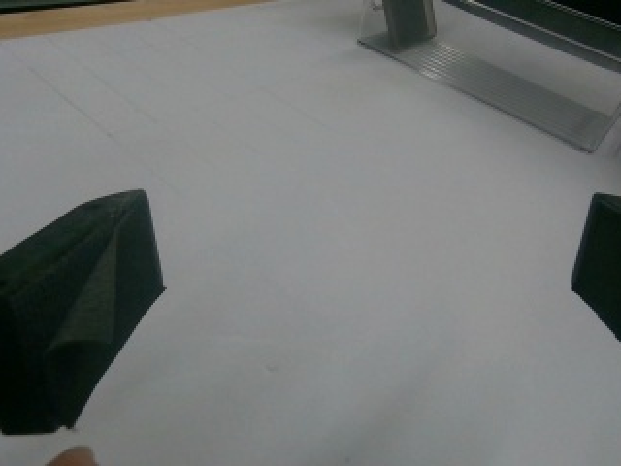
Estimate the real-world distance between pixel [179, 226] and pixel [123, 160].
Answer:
Around 0.063 metres.
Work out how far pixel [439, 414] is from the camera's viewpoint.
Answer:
Around 0.160 metres.
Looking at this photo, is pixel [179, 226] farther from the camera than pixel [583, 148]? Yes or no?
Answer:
No.
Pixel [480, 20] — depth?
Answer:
Around 0.346 metres.
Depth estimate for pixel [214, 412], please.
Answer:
Around 0.152 metres.
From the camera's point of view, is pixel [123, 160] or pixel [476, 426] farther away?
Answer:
Pixel [123, 160].
